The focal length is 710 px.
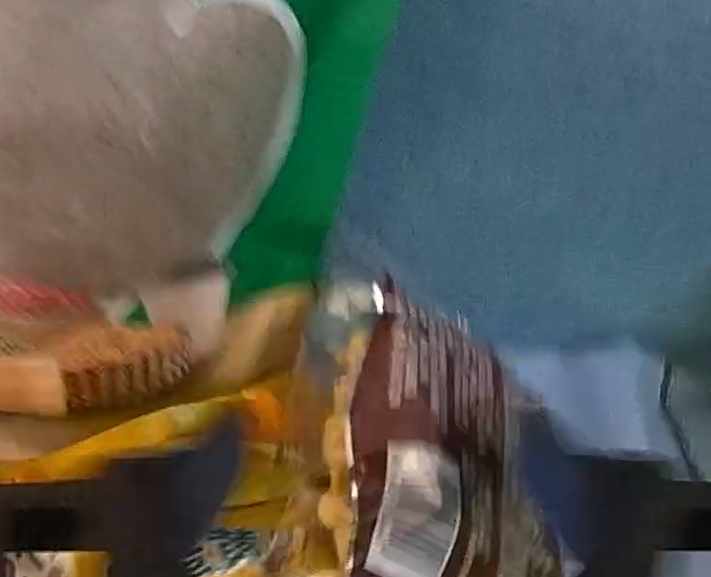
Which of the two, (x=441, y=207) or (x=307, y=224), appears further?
(x=441, y=207)

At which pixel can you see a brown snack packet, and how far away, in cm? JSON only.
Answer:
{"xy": [418, 459], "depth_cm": 14.0}

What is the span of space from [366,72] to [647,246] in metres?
0.129

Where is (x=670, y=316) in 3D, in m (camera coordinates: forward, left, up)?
(0.252, -0.120, -0.012)

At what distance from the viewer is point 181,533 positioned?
3.14 inches

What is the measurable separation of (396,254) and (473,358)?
0.063 meters

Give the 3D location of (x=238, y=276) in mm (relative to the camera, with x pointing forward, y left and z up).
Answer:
(171, 28, 3)

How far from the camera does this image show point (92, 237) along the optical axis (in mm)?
142

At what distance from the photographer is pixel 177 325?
0.535 feet

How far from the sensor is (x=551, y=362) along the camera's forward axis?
0.251m

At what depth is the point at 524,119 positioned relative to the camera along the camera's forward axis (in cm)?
20.0

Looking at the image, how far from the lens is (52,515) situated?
3.21 inches

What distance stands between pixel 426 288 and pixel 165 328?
0.100 metres

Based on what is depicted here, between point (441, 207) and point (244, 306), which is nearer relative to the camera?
point (244, 306)

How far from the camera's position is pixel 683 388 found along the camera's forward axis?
0.856 feet

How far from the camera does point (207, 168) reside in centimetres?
14.7

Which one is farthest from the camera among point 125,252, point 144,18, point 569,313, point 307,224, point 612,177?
point 569,313
